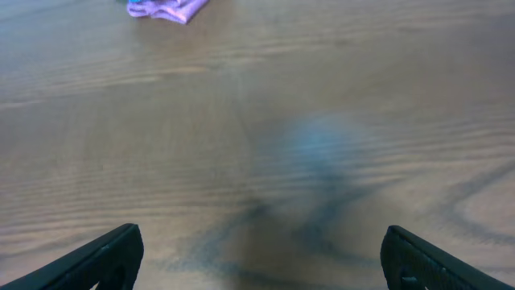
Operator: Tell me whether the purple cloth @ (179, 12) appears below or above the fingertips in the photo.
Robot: above
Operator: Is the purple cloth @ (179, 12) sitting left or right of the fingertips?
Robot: left
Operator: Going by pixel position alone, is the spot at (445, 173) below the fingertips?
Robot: no
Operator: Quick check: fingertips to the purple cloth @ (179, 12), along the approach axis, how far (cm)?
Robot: 35.2
